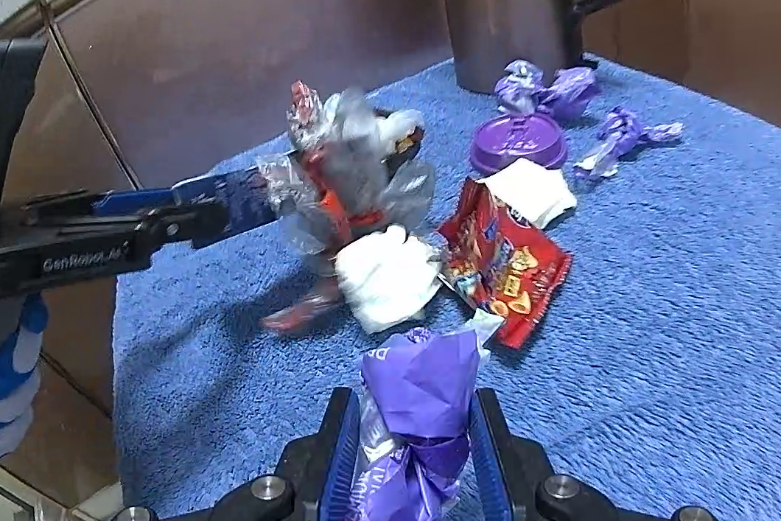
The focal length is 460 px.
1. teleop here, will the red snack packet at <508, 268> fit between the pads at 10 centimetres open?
Yes.
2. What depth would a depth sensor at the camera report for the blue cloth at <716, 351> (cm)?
Depth: 19.5 centimetres.
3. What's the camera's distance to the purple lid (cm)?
I'd say 34.7 centimetres.
